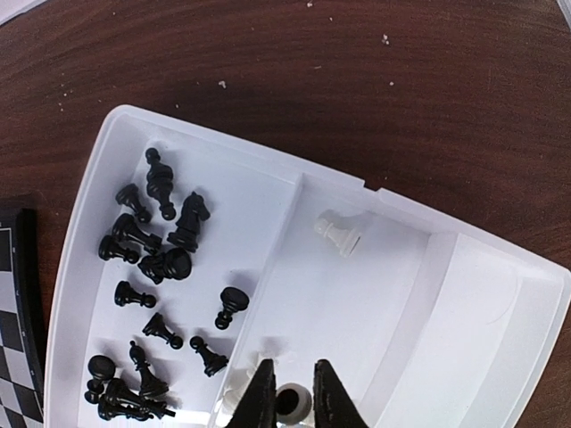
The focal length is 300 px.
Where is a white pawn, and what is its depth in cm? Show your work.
Position in the image: (345, 238)
Edges: (322, 217), (354, 247)
Size in pixels = sqrt((354 - 322)^2 + (247 - 217)^2) = 44 px
Physical size ≈ 2.3 cm
Distance = focal length * physical size / size in pixels = 300 * 2.3 / 44 = 15.7 cm
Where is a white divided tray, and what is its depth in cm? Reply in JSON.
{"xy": [437, 323], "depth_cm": 15.4}
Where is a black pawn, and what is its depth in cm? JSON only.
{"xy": [215, 361], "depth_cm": 14.9}
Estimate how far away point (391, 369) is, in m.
0.138
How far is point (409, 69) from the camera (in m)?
0.173
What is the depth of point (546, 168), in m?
0.163
